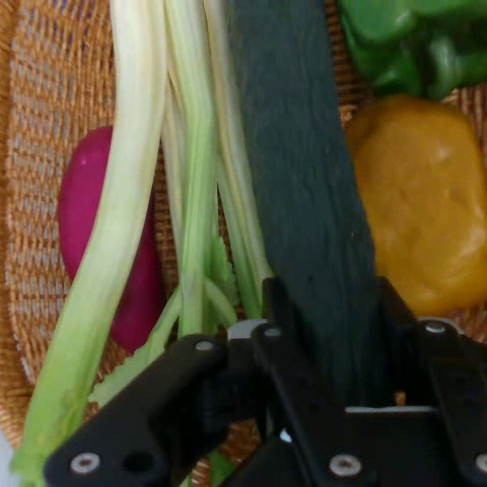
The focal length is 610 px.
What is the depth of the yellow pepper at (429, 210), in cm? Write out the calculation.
True size ≈ 8.6 cm
Edges: (401, 95), (453, 309)
Size in pixels = √((453 − 401)² + (309 − 95)²) = 220 px
Distance = focal length × true size ÷ size in pixels = 610 × 8.6 ÷ 220 = 23.8 cm
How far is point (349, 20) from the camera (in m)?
0.238
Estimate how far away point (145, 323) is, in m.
0.283
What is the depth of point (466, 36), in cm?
23.7
